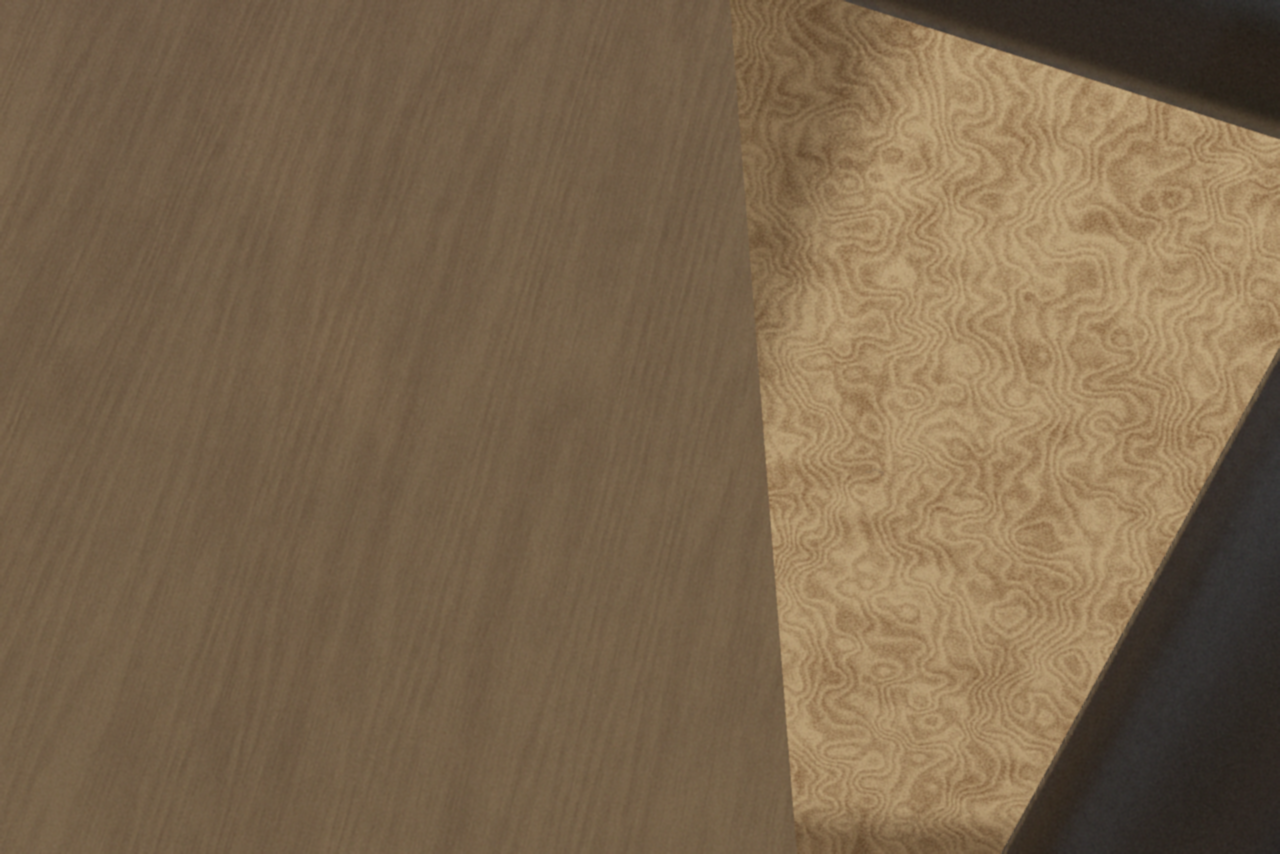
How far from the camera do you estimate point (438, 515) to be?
88.74 inches

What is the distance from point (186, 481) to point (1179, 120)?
4.423ft

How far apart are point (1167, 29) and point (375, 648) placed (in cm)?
169.7

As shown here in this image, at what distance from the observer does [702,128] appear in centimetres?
250.7

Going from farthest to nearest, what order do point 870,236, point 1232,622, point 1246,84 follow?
point 870,236
point 1232,622
point 1246,84

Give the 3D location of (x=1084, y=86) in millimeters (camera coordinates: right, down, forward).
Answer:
(101, -77, 995)

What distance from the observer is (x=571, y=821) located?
6.787 feet

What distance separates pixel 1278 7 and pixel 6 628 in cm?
177.6

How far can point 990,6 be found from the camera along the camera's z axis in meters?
0.519

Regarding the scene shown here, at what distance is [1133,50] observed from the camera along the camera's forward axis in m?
0.506

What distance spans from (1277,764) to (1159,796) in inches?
0.85

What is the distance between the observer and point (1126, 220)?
40.03 inches

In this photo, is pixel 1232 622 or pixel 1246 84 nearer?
pixel 1246 84

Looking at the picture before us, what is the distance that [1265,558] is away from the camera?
1.716 ft

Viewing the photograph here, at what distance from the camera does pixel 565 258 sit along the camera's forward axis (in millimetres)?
2420

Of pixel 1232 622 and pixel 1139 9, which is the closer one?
pixel 1139 9

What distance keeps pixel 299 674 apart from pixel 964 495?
1.123 metres

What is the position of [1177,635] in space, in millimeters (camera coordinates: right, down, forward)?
(67, 26, 542)

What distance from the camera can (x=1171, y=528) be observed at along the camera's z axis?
107.3 centimetres

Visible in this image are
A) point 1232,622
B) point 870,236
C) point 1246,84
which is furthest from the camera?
point 870,236

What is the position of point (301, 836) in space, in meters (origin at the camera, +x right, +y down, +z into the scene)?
(-0.160, 0.194, 2.075)

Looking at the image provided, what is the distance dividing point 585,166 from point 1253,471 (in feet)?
6.466

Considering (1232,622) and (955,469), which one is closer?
(1232,622)
